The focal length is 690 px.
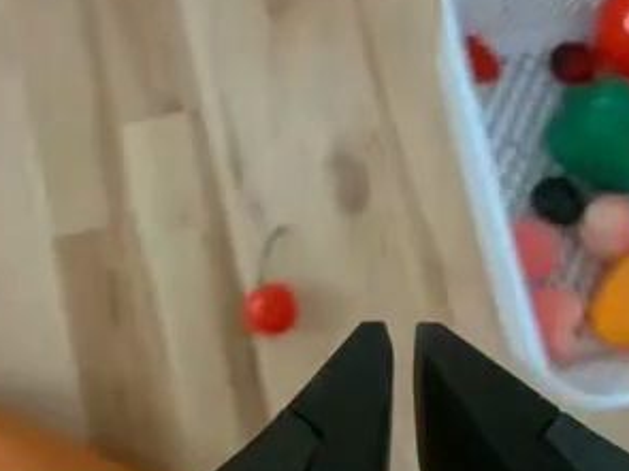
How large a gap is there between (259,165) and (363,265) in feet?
0.243

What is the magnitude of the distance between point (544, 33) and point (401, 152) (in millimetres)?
98

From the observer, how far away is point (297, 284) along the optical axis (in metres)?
0.347

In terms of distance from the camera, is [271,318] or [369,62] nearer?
[271,318]

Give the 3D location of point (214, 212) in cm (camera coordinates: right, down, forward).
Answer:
(-5.0, -1.2, 35.4)

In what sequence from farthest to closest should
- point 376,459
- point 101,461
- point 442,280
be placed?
1. point 442,280
2. point 101,461
3. point 376,459

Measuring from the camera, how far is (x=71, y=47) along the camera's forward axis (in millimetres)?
369

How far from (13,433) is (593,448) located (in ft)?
0.963

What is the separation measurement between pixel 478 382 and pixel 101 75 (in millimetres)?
329

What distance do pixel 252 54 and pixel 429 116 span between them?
98mm

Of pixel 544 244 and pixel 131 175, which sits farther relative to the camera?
pixel 131 175

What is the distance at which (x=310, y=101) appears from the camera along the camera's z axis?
1.185ft

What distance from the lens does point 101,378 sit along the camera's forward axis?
0.343m

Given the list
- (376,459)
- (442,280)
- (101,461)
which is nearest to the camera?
(376,459)

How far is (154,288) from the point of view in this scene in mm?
349

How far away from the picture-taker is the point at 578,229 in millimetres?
330

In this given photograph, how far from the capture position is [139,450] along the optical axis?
0.337 meters

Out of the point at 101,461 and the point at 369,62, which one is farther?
the point at 369,62

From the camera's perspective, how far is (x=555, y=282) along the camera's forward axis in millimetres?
332

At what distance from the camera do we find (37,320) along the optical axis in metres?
0.348

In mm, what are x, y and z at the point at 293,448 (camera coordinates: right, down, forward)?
(-2, 20, 65)

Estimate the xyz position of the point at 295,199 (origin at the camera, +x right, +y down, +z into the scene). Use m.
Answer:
(-0.009, -0.018, 0.354)

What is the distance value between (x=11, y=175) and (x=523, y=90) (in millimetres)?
266
